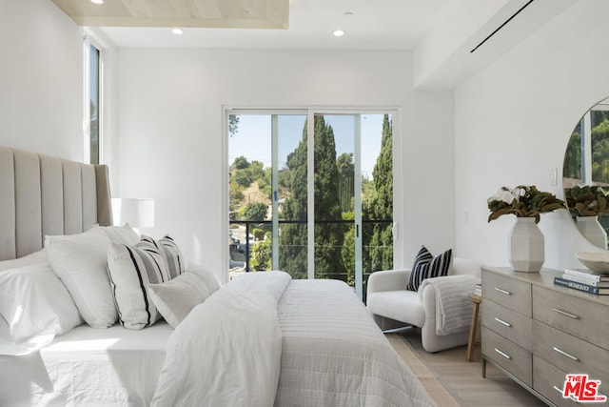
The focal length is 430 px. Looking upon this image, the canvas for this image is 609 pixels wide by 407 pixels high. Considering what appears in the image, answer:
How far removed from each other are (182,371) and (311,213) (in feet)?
9.62

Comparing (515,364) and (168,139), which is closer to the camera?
(515,364)

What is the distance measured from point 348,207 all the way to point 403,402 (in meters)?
2.95

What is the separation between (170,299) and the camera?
2.02m

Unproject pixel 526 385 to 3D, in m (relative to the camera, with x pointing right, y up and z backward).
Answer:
(1.22, -1.00, -2.38)

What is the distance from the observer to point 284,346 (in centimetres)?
178

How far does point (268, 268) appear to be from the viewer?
454 cm

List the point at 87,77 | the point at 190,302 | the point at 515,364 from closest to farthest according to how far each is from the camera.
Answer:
the point at 190,302, the point at 515,364, the point at 87,77

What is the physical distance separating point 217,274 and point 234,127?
153cm

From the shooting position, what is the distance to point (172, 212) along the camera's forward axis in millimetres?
4375

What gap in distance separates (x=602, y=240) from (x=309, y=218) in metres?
2.63

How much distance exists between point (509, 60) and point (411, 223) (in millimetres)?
1791

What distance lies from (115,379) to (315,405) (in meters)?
0.82

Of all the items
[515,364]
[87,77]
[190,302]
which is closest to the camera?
[190,302]

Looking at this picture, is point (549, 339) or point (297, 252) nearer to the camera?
point (549, 339)

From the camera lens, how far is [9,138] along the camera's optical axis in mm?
2627

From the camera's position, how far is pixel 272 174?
4.54 meters

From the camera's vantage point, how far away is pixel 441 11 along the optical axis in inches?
141

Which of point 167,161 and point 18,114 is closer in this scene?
point 18,114

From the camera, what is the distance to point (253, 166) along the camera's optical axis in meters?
4.54

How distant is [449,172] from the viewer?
14.8 ft

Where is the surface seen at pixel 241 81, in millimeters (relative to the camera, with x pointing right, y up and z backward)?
(-650, 1250, -4426)

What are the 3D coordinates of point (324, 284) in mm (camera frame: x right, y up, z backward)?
(134, -557, -2969)
